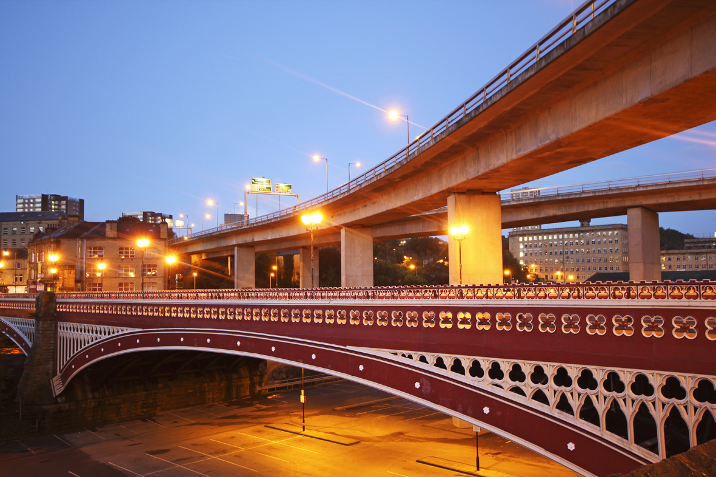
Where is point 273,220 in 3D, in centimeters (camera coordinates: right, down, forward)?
(-914, -189, 5484)

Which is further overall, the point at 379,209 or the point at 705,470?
the point at 379,209

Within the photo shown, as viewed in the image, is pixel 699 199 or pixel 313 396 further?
pixel 313 396

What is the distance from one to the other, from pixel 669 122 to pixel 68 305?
135 feet

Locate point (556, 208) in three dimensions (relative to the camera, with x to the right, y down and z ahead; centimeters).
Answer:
(1645, -251, 4212)

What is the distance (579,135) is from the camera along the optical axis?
18.4m

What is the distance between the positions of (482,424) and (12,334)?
162 feet

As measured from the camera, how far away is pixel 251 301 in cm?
2409

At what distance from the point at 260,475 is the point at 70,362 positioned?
1945 centimetres

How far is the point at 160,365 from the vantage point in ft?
136

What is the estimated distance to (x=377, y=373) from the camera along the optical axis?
17.2 m

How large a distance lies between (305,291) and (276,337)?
2623 millimetres

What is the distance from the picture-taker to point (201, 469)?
2936 cm

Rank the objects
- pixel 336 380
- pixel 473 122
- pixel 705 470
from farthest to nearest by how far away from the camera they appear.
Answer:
pixel 336 380 → pixel 473 122 → pixel 705 470

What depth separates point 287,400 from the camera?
1955 inches

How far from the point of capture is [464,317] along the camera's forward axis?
1498 centimetres

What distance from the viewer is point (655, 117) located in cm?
1620

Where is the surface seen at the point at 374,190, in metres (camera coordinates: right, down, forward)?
(1.21, -3.45, 36.22)

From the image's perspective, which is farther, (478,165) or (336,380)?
(336,380)

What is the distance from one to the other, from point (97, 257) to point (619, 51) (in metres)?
68.8

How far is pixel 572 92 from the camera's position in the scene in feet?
60.0

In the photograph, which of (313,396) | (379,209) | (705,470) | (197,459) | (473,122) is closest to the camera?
(705,470)

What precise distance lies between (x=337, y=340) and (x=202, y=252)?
2566 inches
